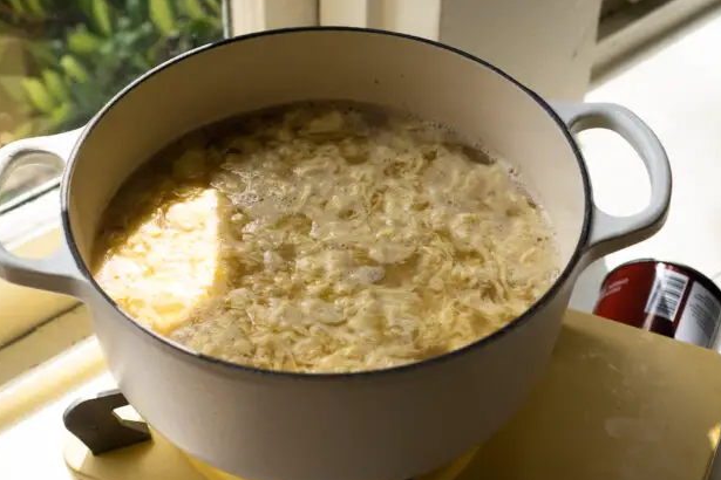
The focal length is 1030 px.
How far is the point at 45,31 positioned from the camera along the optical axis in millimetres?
920

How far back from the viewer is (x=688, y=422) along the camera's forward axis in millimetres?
696

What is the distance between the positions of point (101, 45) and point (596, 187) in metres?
0.53

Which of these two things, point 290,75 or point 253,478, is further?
point 290,75

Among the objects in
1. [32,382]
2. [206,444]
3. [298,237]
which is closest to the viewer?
[206,444]

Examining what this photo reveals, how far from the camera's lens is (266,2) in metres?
0.96

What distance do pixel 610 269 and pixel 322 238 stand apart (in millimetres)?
465

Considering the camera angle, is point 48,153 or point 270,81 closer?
point 48,153

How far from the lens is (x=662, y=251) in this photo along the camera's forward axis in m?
1.04

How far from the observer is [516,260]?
2.02 feet

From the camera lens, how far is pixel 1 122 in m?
0.92

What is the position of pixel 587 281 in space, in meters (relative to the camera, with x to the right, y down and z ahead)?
(0.22, 0.04, 1.00)

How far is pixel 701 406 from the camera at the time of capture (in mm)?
707

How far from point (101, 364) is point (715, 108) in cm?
76

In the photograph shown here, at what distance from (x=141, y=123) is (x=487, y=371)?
293mm

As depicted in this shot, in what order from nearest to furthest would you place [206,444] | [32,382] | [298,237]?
[206,444]
[298,237]
[32,382]

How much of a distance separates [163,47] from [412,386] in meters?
0.64

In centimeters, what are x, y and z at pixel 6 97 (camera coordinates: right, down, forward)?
(-32, -13, 92)

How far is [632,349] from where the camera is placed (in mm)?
742

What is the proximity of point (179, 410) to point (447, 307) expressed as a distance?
166 millimetres

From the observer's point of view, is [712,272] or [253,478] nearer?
[253,478]

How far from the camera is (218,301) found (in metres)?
0.58

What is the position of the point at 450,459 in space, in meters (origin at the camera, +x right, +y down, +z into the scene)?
(0.05, 0.12, 0.54)
